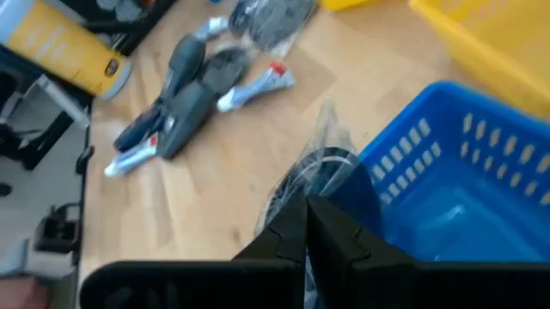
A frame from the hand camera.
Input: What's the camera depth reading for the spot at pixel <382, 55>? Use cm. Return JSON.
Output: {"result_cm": 24.2}
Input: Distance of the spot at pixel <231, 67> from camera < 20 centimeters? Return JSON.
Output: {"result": false}
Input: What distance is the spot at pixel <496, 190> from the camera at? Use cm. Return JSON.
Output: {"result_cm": 15.1}
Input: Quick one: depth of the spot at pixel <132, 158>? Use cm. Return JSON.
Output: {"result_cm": 40.0}
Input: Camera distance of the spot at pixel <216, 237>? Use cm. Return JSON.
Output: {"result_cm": 26.4}
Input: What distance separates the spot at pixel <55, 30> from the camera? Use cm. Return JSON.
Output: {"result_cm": 50.0}
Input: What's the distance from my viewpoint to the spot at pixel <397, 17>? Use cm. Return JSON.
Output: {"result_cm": 25.0}
